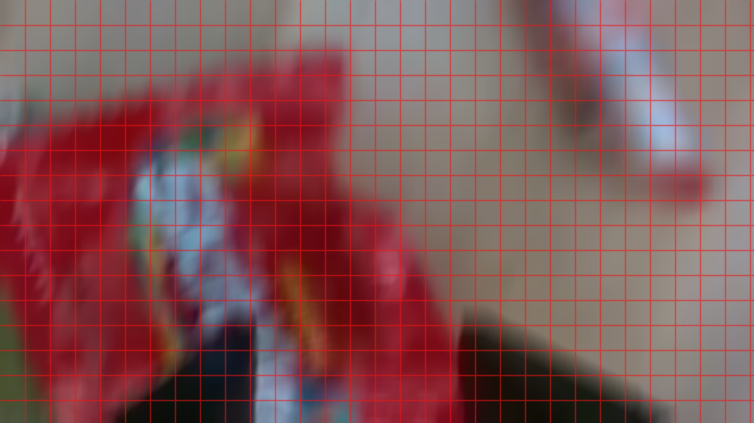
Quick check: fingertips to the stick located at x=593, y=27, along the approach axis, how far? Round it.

3 centimetres.

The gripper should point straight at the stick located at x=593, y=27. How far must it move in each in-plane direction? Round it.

4 centimetres right and 5 centimetres up.

